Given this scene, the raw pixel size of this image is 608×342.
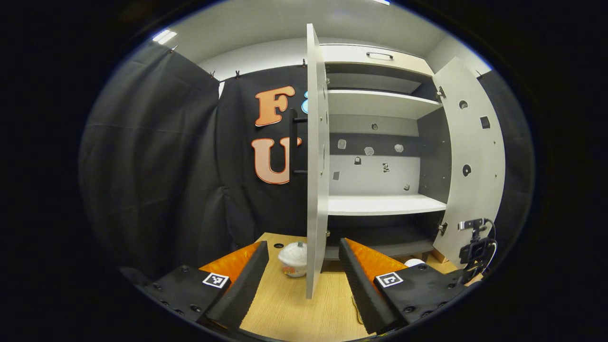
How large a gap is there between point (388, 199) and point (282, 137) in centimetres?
70.7

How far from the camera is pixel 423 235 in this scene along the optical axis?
442 millimetres

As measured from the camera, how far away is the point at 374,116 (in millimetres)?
641

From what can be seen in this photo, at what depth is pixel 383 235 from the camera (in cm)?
53.7

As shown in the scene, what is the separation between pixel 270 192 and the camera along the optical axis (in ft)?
3.127

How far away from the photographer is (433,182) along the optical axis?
1.553ft

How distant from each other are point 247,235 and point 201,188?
1.690 feet

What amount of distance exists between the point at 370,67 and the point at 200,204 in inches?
46.79

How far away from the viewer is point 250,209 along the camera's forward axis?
1003 mm

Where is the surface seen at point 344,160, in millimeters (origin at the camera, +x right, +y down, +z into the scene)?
(199, -64, 708)

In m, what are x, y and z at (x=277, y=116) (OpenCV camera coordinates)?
(-0.166, -0.418, 0.919)

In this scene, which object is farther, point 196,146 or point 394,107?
point 196,146

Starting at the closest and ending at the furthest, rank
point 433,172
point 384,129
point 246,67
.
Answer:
point 433,172 < point 384,129 < point 246,67

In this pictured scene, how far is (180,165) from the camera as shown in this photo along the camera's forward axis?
0.648 meters

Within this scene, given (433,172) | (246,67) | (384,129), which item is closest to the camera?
(433,172)

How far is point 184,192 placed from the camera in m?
0.660

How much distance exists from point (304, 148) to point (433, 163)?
0.685 m

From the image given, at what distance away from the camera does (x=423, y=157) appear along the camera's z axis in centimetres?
55.7

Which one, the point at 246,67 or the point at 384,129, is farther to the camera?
the point at 246,67

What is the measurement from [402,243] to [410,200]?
0.668 feet

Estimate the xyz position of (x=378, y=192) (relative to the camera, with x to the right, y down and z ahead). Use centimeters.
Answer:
(37.6, 11.3, 68.4)

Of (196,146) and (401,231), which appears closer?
(401,231)

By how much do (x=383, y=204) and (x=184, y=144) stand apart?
3.453 feet
